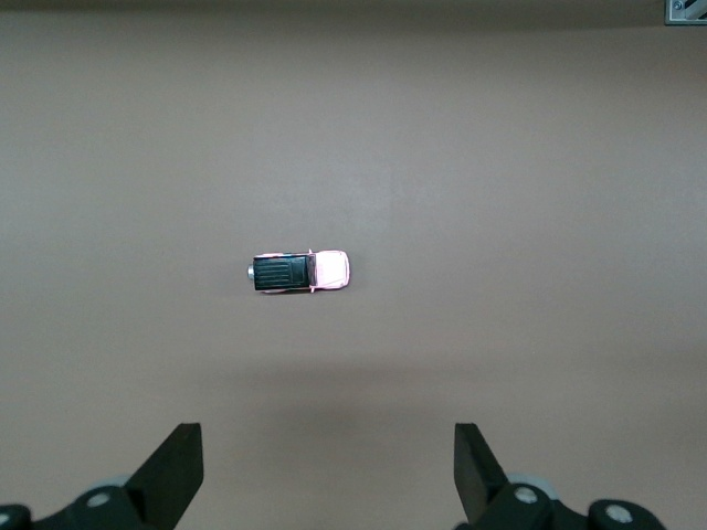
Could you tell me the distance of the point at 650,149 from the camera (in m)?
0.592

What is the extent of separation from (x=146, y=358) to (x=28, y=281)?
0.197 metres

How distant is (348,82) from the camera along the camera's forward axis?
0.588 meters

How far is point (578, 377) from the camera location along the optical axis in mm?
597

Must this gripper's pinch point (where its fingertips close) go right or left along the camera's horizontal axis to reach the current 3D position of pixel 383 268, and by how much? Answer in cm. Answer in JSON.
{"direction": "right", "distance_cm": 4.8}

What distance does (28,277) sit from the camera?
0.591 m

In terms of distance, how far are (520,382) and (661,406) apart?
0.203m

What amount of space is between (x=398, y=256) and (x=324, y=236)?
0.106 metres

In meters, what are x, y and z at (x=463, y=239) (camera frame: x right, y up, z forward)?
(0.147, 0.043, 0.593)

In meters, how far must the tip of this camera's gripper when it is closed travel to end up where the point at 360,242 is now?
0.441

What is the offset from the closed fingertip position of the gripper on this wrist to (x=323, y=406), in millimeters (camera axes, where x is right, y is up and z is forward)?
(-37, -129, 433)

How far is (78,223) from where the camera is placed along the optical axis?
0.590 metres

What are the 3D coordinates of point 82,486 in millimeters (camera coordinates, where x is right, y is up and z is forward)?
(-386, -304, 596)

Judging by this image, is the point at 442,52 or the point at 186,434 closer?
the point at 186,434

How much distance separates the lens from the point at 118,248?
1.939 ft

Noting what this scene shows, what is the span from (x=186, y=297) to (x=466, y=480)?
536mm

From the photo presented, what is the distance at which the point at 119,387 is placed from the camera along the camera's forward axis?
1.951ft

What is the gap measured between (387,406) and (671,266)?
44.4cm

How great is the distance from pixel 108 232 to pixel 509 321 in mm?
571

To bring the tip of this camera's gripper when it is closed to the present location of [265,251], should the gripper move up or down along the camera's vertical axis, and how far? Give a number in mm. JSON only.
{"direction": "up", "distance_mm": 88}

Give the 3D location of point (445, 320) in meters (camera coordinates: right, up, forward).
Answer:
(0.123, -0.071, 0.595)

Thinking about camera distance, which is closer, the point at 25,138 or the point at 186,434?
the point at 186,434

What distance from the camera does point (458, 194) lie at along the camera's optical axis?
1.942 feet

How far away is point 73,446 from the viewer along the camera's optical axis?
596mm
